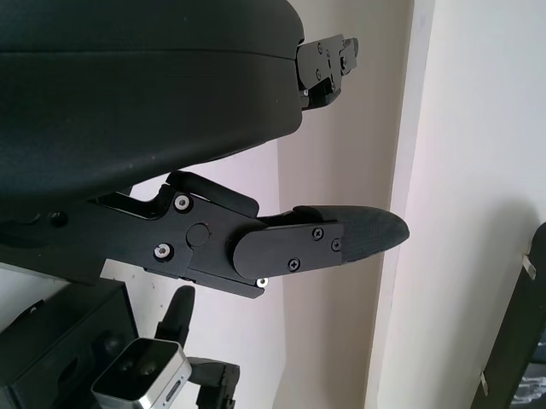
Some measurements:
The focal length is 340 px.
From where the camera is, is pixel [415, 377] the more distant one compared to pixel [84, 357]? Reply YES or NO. YES
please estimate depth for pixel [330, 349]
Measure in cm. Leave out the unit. 80.1
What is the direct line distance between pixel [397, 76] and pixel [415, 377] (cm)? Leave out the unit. 63.9
